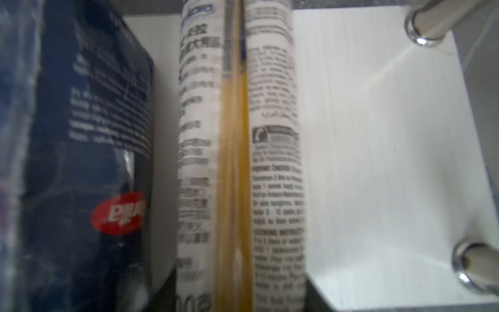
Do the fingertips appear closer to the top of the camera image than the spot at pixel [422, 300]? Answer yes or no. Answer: yes
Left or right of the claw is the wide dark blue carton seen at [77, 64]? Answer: left
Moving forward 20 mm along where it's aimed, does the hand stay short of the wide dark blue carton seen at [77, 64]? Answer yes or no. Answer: no
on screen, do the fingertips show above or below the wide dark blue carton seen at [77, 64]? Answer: below
